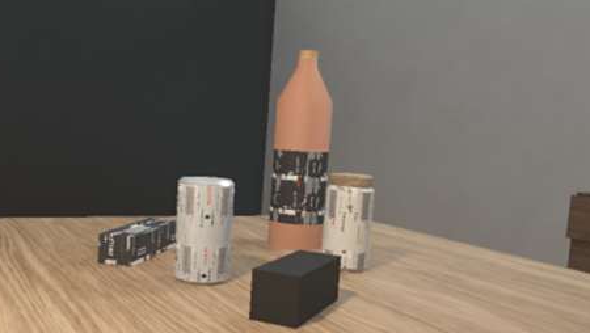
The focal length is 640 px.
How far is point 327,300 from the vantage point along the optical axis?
682 millimetres

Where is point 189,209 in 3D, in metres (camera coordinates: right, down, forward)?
(-0.122, 0.049, 0.729)

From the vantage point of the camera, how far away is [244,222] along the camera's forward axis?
127.0 centimetres

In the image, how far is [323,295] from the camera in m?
0.67

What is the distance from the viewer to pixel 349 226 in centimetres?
86.4

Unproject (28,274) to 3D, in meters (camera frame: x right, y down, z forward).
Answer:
(-0.311, 0.126, 0.715)

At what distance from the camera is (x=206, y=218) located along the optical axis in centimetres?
72.7

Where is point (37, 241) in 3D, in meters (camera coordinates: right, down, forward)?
(-0.380, 0.111, 0.910)

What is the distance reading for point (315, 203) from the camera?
101.5 cm

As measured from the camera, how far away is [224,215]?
73.9 centimetres

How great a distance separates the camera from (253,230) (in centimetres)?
117.9

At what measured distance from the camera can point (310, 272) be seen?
2.038 ft
